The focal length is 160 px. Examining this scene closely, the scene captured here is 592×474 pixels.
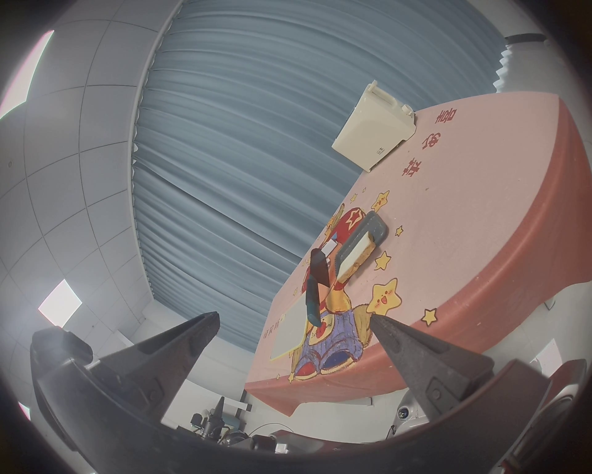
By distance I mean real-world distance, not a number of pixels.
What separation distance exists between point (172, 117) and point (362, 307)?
1.795 metres

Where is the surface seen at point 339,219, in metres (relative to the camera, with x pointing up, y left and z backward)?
(0.061, -0.160, -0.571)

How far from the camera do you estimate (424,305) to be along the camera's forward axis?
13.8cm

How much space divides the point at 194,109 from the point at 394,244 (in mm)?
1562

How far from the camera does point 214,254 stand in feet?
5.315

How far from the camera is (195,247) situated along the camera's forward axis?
1635mm

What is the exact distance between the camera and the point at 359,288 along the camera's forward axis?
0.272 meters

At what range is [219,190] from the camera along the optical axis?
1236mm

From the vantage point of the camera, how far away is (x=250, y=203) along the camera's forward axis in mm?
1260

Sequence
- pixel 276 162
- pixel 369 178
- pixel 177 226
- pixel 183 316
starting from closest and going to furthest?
1. pixel 369 178
2. pixel 276 162
3. pixel 177 226
4. pixel 183 316

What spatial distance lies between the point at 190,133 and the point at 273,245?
3.920 ft

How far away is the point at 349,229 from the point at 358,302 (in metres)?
0.243

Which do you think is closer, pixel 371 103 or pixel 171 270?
pixel 371 103

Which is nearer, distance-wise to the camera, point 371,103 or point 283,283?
point 371,103

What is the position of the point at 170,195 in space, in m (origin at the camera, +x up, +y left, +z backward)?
(0.414, 1.266, -1.345)

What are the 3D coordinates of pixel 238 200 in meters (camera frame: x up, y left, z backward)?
(0.296, 0.476, -1.262)

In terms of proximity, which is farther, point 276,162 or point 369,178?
point 276,162

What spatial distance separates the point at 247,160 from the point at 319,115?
1.953ft

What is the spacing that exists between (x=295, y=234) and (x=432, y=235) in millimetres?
1185

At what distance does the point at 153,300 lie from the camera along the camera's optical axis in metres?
2.781

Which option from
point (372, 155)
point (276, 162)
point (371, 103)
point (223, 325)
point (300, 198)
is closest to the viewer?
point (371, 103)

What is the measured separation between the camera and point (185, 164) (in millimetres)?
1159

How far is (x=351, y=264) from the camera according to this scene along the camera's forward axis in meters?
0.280
